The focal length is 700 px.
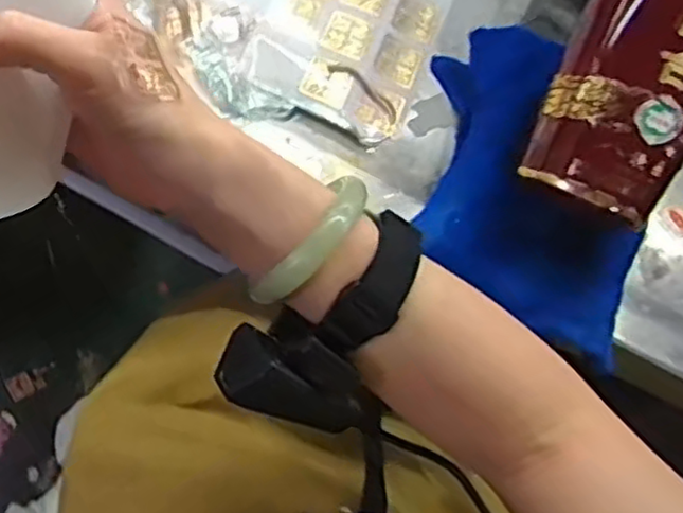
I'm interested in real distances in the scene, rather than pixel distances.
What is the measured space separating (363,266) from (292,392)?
0.067 meters

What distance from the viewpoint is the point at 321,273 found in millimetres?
331

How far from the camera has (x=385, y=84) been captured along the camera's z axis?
1.680ft

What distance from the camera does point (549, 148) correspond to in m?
0.441

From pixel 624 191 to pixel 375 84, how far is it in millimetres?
170

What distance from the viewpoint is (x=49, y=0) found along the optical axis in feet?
0.866

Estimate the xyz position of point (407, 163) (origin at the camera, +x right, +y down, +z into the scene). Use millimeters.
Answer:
(42, -66, 507)

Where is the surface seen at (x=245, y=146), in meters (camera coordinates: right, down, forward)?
(-0.042, -0.047, 0.297)

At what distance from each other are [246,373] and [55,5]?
0.600ft

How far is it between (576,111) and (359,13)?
0.546 ft

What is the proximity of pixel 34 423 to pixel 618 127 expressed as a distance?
3.122 ft

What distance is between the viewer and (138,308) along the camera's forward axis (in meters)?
1.100

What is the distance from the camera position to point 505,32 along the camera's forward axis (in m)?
0.539

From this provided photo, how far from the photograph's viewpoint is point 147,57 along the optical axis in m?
0.268

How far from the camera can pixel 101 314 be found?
108.9 cm

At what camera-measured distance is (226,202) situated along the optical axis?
0.995 ft

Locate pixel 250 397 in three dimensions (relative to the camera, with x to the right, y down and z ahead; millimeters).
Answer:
(-43, 63, 331)

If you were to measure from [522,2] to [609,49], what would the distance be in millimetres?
156
